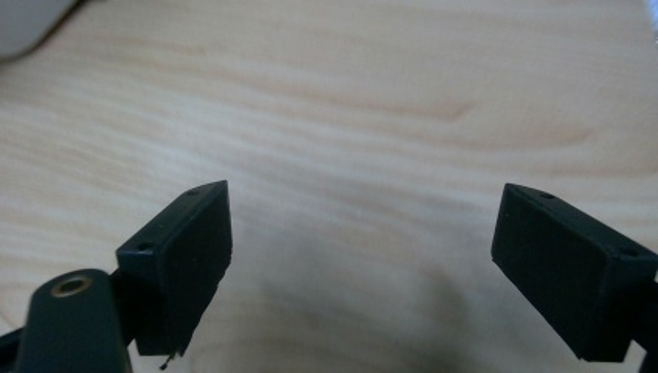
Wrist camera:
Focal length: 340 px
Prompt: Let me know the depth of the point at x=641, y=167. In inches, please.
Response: Roughly 5.4 in.

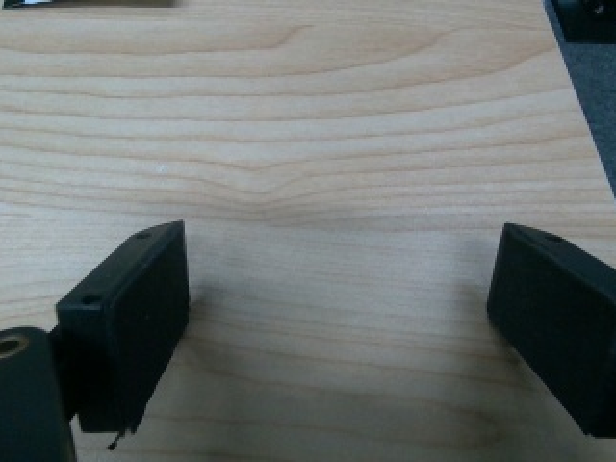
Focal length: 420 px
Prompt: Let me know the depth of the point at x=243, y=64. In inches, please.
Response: Roughly 5.7 in.

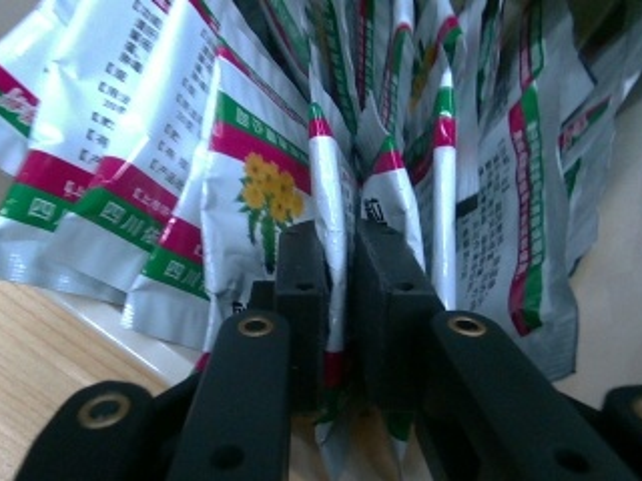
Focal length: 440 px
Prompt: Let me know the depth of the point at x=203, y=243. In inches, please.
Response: Roughly 3.4 in.

